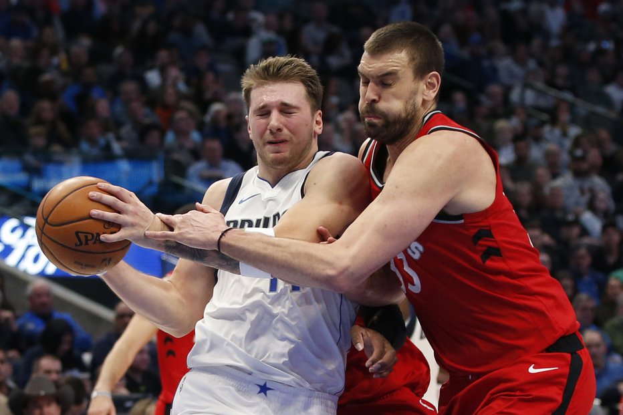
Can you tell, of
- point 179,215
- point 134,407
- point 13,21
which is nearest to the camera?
point 179,215

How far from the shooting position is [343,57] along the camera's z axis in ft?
51.1

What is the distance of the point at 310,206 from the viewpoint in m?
3.73

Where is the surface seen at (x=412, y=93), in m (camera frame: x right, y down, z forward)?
(0.42, -0.47, 3.73)

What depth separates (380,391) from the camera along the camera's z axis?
13.3ft

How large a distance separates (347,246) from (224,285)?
2.35ft

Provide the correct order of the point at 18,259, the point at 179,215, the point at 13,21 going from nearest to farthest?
the point at 179,215
the point at 18,259
the point at 13,21

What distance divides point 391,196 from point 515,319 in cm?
74

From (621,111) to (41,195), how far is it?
11124 mm

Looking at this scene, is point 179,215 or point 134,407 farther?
point 134,407

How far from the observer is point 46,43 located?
12.4 m

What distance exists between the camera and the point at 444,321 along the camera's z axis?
3762mm

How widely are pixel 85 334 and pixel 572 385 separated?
6484 millimetres

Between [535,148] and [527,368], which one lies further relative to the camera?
[535,148]

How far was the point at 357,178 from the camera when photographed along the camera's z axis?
13.0ft

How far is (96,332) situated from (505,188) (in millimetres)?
5783

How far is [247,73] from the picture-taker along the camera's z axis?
4059 millimetres

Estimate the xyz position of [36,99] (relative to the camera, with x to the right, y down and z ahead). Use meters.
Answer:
(-3.55, -1.40, 11.61)

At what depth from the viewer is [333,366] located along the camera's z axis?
373 cm

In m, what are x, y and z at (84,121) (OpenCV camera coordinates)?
(-2.78, -1.05, 11.02)

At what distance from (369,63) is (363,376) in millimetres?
1409

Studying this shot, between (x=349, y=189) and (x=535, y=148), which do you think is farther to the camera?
(x=535, y=148)

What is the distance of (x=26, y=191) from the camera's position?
31.7ft
